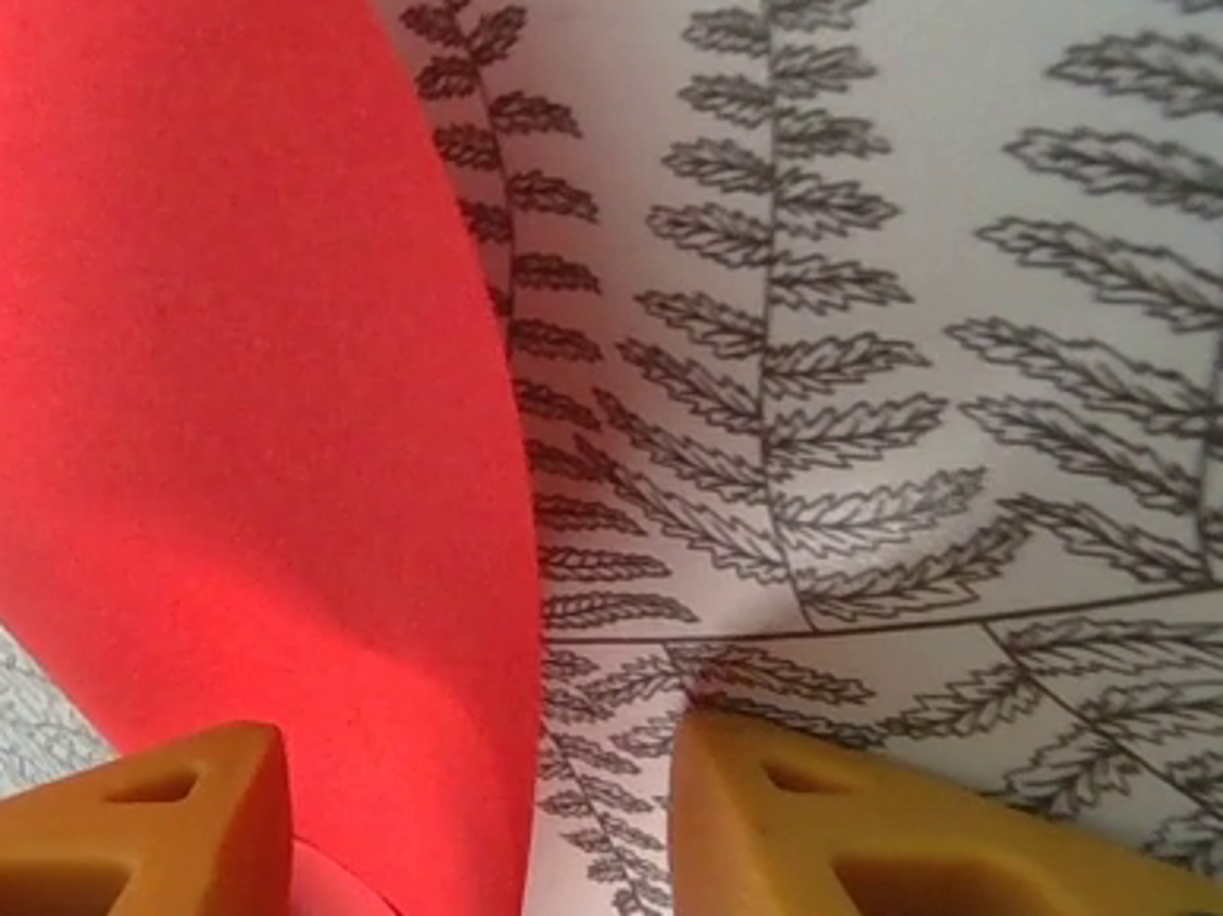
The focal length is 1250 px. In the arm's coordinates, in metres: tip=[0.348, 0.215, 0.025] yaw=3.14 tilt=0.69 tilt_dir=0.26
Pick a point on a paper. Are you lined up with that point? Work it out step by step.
Paper: pixel (93, 266)
Going straight down, the gripper lands at: (513, 744)
Offset right in the picture ≈ -0.038 m
Offset up in the picture ≈ 0.031 m
Picture right, in the arm's axes = (cos(yaw), sin(yaw)) = (cos(3.14), sin(3.14)) = (-1.000, 0.002)
Picture up, in the arm's axes = (-sin(yaw), cos(yaw)) = (-0.002, -1.000)
Move = offset right × picture right + offset up × picture up = -0.038 × (-1.000, 0.002) + 0.031 × (-0.002, -1.000) = (0.038, -0.031) m
New position = tip + move = (0.348, 0.215) + (0.038, -0.031) = (0.386, 0.184) m
Distance to move = √(0.038² + (-0.031)²) = 0.049 m
Lined up (within 0.02 m)? 0.049 ≥ 0.02, so no
